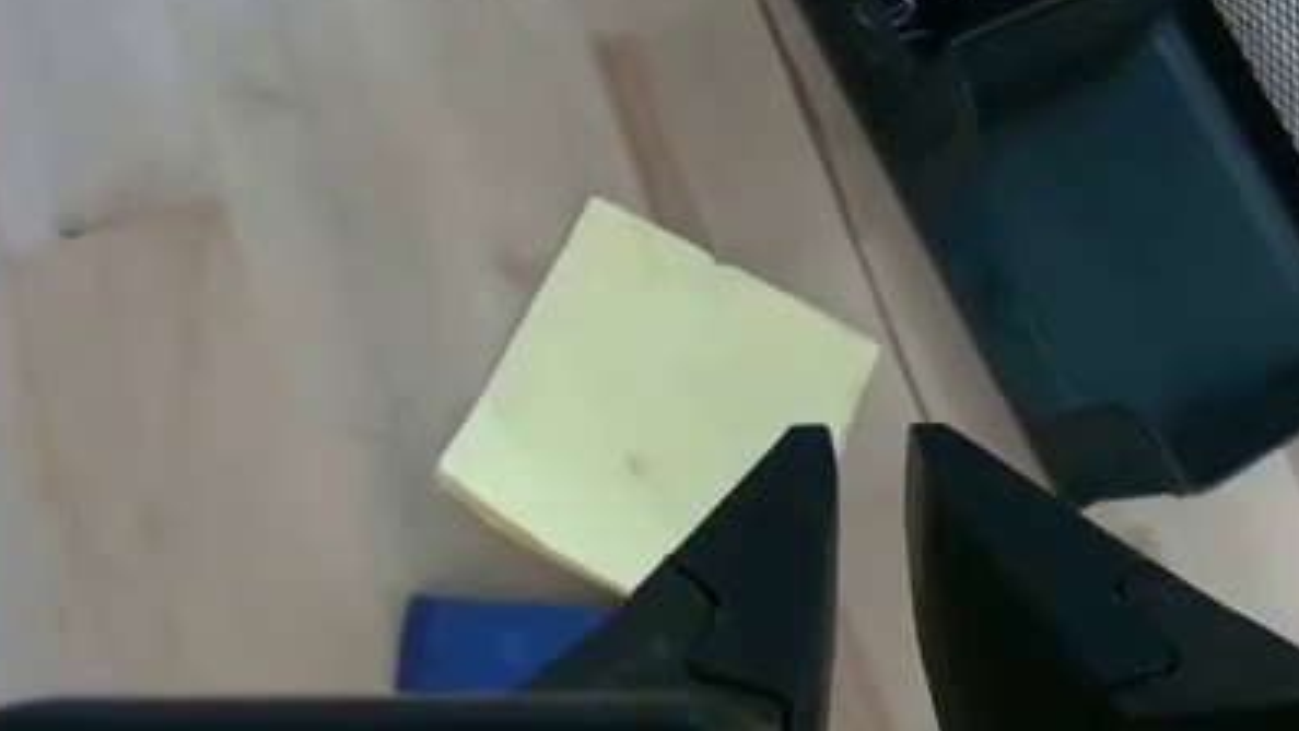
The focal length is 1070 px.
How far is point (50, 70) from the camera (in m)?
0.230
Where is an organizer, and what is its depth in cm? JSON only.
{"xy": [1221, 240], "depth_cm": 27.6}
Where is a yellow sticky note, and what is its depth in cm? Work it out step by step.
Position in the image: (667, 368)
Opposite edges: (575, 567), (742, 274)
Size in pixels = sqrt((742 - 575)^2 + (567 - 274)^2) = 337 px
Real size ≈ 7.5 cm
Depth = focal length * real size / size in pixels = 1070 * 7.5 / 337 = 23.8 cm
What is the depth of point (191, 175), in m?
0.232
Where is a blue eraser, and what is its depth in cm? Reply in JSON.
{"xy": [477, 644], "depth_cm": 21.5}
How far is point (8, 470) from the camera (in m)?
0.212
